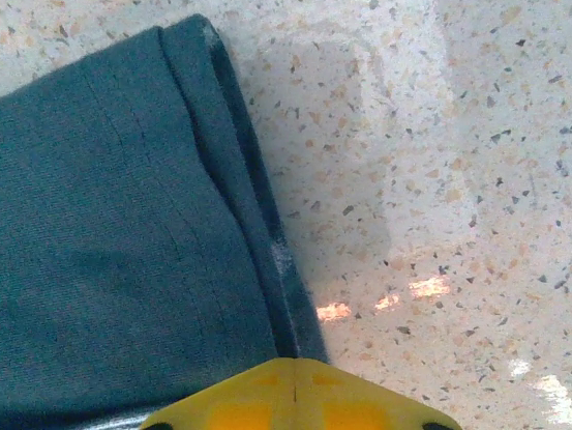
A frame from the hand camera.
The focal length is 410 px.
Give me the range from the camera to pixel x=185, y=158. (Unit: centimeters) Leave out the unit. 10.9
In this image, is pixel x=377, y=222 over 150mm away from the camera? no
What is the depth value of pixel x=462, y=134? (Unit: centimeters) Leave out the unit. 11.0
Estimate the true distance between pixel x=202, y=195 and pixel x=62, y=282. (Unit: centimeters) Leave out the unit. 5.0
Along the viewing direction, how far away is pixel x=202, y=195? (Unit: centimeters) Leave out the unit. 11.2
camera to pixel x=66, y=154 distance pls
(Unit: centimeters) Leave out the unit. 10.9
